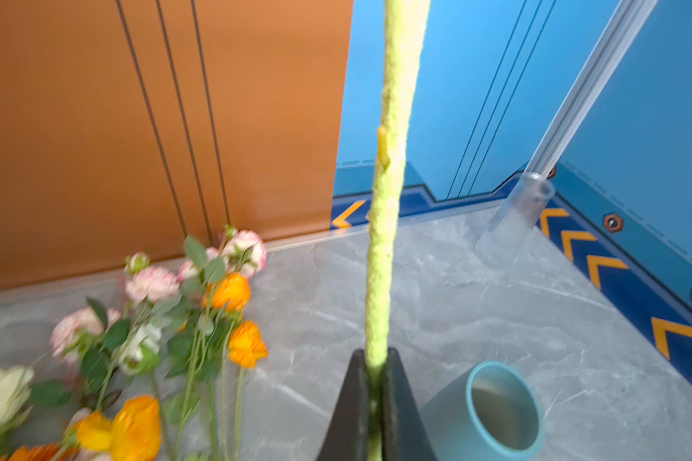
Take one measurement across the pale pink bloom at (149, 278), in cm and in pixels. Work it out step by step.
Actual size ≈ 4.9 cm
Opposite edges: (145, 267), (157, 300)
Size in pixels = √((157 − 145)² + (300 − 267)²) = 35 px
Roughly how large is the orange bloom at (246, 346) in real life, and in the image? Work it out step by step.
Actual size ≈ 5.2 cm
Opposite edges: (234, 331), (258, 359)
Size in pixels = √((258 − 234)² + (359 − 331)²) = 37 px
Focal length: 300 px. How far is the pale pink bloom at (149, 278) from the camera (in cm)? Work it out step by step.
Distance = focal length × actual size ÷ size in pixels = 300 × 4.9 ÷ 35 = 42.0 cm
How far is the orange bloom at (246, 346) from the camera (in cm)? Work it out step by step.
Distance = focal length × actual size ÷ size in pixels = 300 × 5.2 ÷ 37 = 42.2 cm
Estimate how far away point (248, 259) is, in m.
0.54
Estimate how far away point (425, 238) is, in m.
0.71
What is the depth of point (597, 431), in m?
0.47
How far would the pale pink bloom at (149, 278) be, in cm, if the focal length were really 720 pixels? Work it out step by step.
Distance = focal length × actual size ÷ size in pixels = 720 × 4.9 ÷ 35 = 100.8 cm
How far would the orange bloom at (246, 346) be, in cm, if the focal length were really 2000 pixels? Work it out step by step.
Distance = focal length × actual size ÷ size in pixels = 2000 × 5.2 ÷ 37 = 281.1 cm
